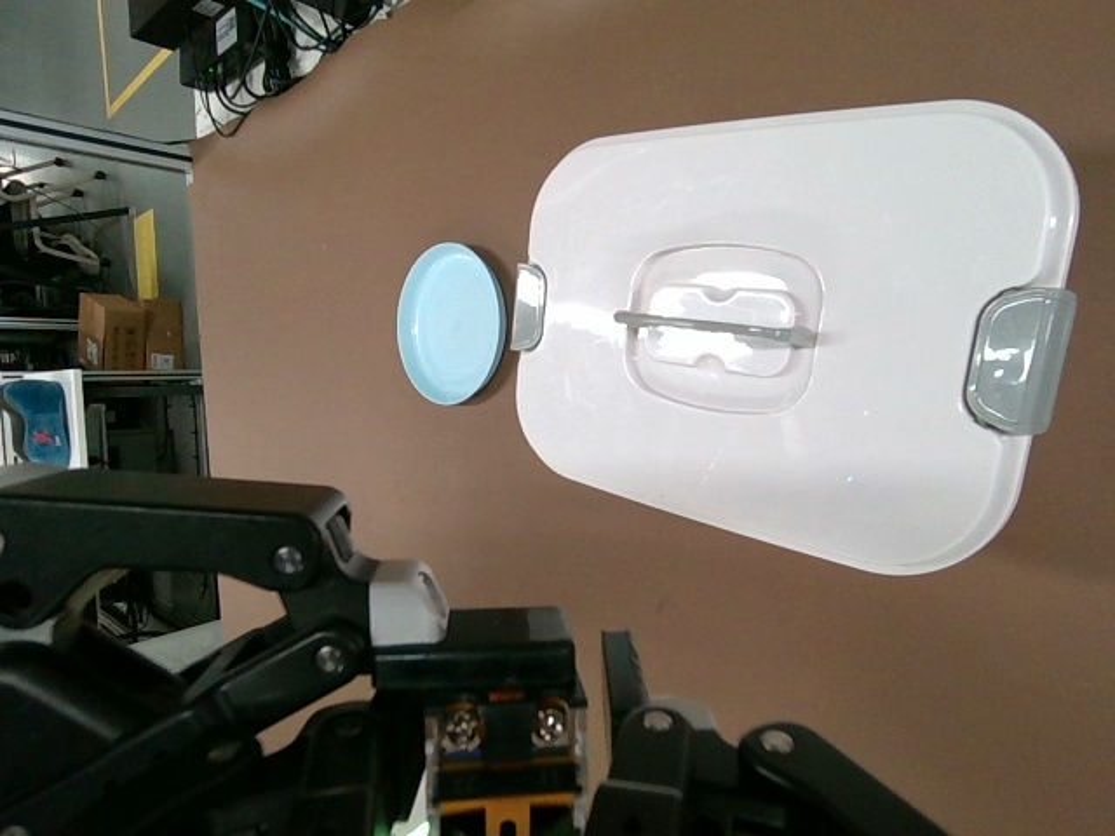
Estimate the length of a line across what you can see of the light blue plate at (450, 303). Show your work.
Physical size ≈ 17.9 cm
Edges: (451, 242), (451, 404)
Size in the image = 404 - 242 = 162 px
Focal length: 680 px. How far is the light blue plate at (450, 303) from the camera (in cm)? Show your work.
Distance from the camera = focal length × physical size / size in the image = 680 × 17.9 / 162 = 75.1 cm
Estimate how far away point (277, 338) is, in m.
1.057
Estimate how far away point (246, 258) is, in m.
1.110
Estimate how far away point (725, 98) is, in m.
0.543
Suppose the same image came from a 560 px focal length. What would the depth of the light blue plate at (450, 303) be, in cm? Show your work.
Distance from the camera = focal length × physical size / size in the image = 560 × 17.9 / 162 = 61.9 cm
